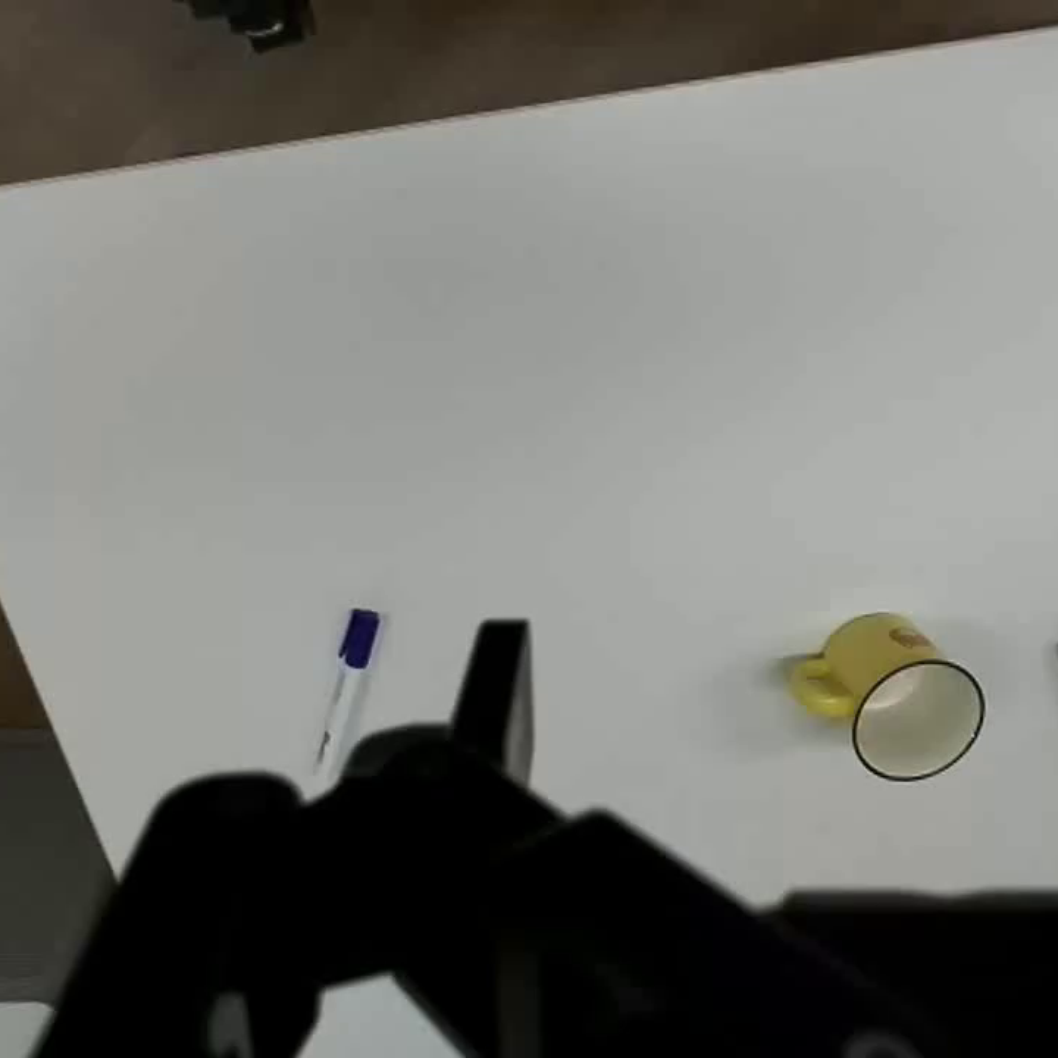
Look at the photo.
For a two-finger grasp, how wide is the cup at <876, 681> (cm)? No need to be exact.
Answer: 12 centimeters
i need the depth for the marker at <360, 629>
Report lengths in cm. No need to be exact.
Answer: 72 centimeters
